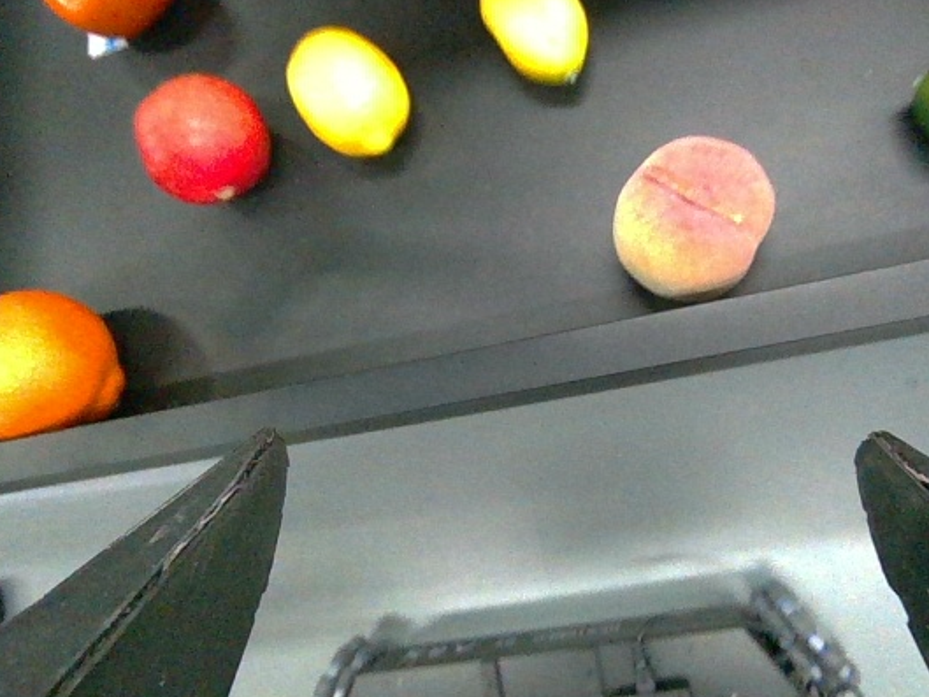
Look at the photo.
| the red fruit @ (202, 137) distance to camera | 412mm. |
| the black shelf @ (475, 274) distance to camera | 430mm. |
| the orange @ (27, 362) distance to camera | 410mm. |
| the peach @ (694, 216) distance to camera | 341mm. |
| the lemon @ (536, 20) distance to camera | 400mm. |
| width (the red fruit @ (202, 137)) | 77mm. |
